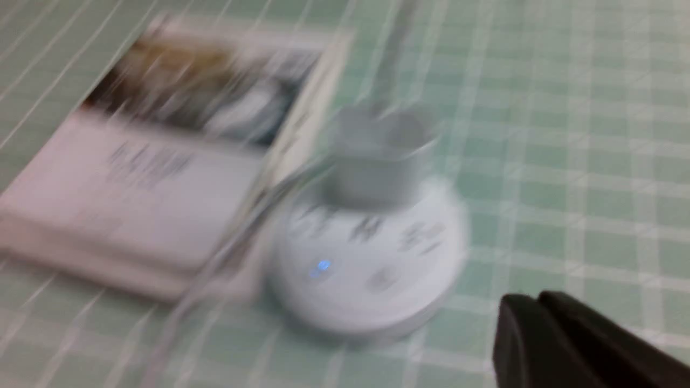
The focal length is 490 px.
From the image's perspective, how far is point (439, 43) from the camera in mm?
498

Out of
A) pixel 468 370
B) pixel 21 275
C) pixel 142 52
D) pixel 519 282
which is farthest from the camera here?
pixel 142 52

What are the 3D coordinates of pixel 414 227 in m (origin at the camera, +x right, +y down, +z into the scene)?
(0.041, 0.017, 0.340)

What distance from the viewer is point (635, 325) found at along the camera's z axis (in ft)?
1.044

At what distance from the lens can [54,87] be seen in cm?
51.2

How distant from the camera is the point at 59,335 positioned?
34.9 cm

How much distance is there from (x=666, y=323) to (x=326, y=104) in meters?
0.317

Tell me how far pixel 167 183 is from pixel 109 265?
0.236 ft

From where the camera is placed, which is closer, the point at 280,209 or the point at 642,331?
the point at 642,331

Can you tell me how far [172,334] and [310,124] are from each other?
20.7cm

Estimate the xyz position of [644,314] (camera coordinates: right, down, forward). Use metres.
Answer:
(0.190, 0.073, 0.322)

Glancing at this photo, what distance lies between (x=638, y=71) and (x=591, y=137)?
0.316 ft

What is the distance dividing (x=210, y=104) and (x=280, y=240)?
154mm

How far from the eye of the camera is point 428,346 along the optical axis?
0.320 m

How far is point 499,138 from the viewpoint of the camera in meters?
0.422

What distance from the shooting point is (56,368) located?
334 millimetres

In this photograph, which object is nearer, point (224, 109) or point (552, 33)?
point (224, 109)

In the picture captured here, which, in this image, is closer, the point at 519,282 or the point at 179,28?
the point at 519,282

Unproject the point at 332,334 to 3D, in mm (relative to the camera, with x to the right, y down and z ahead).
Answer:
(-15, 89, 330)

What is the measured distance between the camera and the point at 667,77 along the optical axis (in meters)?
0.442

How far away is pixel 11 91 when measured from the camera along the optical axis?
51.3cm

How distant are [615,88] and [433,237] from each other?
0.245 metres

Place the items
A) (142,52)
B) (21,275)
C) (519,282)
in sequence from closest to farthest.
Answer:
1. (519,282)
2. (21,275)
3. (142,52)
